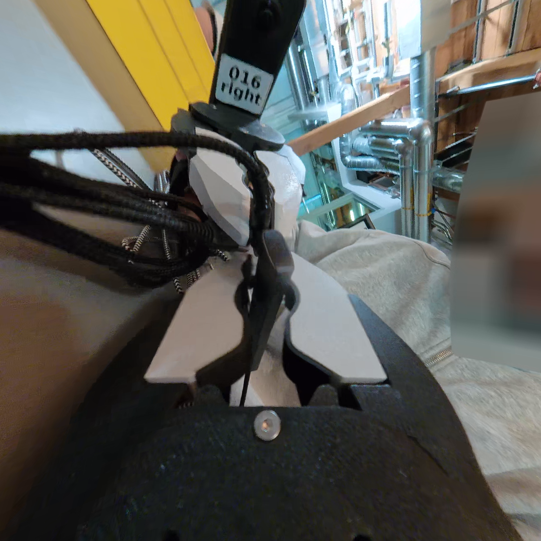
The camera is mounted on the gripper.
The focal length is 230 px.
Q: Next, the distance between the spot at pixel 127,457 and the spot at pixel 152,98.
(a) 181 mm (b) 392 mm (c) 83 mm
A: (b)
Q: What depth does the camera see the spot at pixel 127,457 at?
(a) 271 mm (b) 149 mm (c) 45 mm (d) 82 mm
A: (c)
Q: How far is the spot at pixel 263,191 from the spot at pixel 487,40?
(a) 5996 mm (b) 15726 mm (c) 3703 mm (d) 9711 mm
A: (c)
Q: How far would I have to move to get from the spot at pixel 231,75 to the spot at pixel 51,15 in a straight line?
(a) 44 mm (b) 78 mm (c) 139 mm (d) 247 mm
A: (c)
